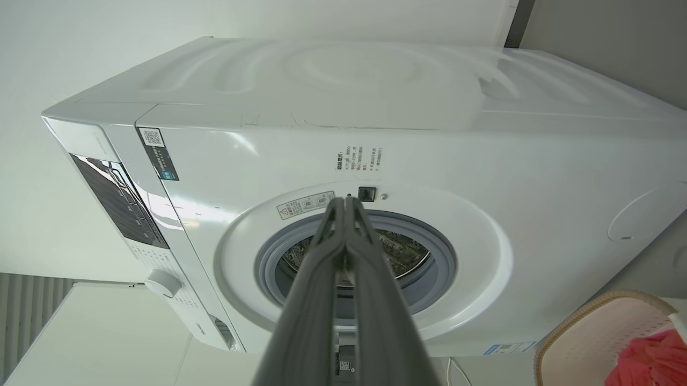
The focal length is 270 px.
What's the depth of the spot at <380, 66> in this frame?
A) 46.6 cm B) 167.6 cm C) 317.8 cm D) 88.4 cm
A
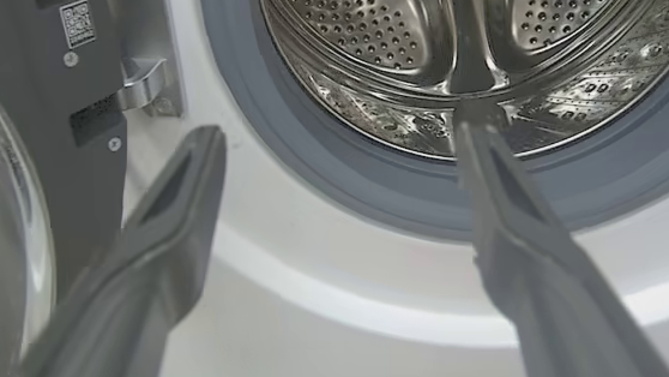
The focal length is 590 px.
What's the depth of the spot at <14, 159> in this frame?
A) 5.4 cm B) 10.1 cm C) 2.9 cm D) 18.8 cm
D
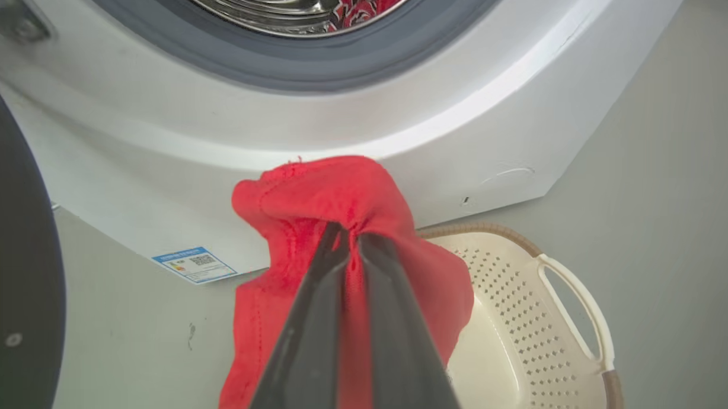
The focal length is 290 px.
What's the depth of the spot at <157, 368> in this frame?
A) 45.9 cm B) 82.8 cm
A
